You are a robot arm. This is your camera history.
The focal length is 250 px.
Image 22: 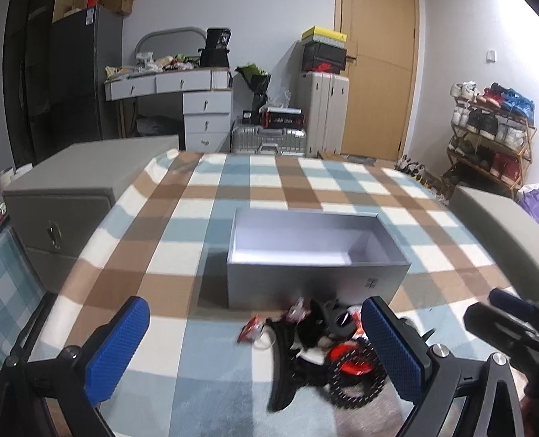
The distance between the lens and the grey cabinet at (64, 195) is 0.35 metres.
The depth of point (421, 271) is 0.30 metres.
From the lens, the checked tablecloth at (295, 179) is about 0.53 metres away.
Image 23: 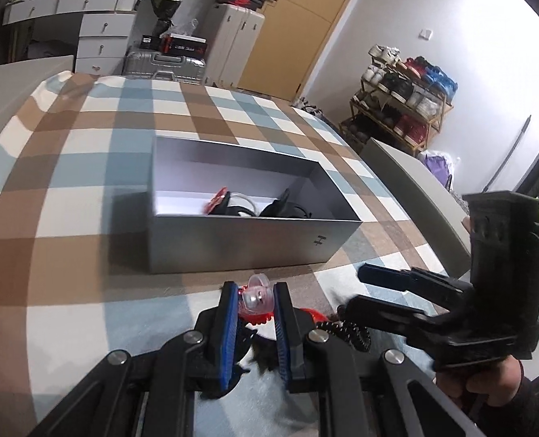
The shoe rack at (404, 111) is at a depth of 1.36 metres.
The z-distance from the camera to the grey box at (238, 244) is 0.18 metres.
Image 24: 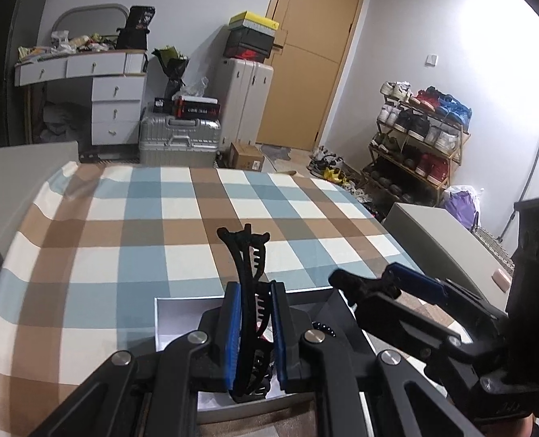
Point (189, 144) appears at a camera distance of 1.33 metres.
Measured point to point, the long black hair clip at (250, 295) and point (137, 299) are 0.18 metres apart.
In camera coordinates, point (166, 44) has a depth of 1.42 metres.
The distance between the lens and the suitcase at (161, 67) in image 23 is 1.09 metres.
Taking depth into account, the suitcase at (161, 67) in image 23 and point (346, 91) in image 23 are 1.60 metres apart.
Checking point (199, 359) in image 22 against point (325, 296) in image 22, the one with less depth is point (199, 359) in image 22.
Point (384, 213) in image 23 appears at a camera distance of 0.41 metres.
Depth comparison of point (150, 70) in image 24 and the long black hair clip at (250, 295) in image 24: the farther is point (150, 70) in image 24.
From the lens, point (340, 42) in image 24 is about 1.90 metres away.
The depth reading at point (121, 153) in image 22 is 0.51 metres.
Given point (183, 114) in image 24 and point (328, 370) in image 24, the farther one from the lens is point (183, 114) in image 24.
